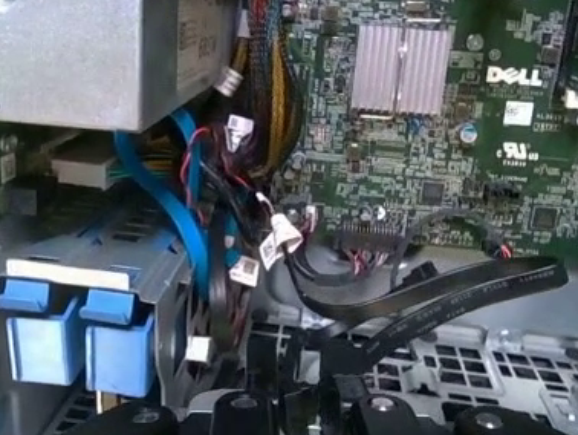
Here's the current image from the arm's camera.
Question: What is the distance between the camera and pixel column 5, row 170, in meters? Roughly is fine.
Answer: 0.21 m

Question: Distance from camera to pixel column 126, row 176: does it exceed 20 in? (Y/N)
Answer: N

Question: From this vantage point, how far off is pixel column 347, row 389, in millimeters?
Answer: 129 mm

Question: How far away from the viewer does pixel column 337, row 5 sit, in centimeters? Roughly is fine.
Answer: 29 cm

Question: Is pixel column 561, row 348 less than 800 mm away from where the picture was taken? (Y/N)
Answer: Y

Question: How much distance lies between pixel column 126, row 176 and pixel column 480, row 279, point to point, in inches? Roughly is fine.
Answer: 6 in

